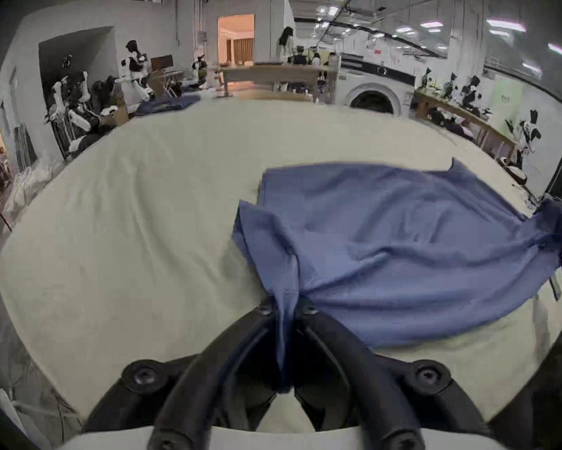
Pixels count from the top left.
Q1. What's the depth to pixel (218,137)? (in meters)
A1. 0.434 m

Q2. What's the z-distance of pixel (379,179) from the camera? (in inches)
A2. 11.5 in

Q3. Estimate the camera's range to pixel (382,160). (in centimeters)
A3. 39.2 cm

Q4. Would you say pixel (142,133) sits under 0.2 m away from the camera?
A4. no

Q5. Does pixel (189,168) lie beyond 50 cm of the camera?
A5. no

